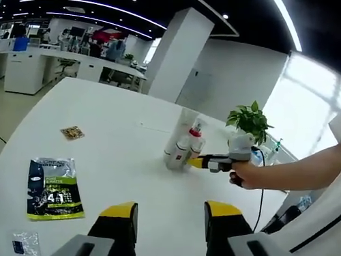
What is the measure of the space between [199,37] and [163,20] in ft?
7.130

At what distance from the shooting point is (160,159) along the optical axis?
452mm

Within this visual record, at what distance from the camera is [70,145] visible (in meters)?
0.313

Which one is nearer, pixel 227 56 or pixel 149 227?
pixel 149 227

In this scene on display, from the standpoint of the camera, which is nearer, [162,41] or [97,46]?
[162,41]

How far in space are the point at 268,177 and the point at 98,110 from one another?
0.647m

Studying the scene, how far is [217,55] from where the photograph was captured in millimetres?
3167

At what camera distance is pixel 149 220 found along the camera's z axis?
0.241 m

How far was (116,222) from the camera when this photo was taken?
0.071m

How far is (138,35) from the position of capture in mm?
5021

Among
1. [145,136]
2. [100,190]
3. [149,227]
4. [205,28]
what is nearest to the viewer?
[149,227]

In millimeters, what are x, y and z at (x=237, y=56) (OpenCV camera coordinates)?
(1503, -1616, 2709)

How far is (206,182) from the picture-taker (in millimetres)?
447

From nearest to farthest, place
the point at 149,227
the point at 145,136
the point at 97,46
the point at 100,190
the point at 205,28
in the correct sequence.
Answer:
1. the point at 149,227
2. the point at 100,190
3. the point at 145,136
4. the point at 205,28
5. the point at 97,46

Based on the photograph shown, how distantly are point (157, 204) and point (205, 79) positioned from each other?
11.243ft

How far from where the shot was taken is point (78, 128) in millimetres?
391

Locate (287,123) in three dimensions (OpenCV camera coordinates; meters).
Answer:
(1.925, -0.116, 1.796)

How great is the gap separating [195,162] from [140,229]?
10.18 inches

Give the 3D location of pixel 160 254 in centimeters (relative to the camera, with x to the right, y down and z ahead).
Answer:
(-1.8, 22.0, 18.0)

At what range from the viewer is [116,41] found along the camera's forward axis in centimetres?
348.3

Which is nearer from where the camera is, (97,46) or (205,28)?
(205,28)

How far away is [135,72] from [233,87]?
1.987m

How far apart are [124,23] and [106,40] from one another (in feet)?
5.905
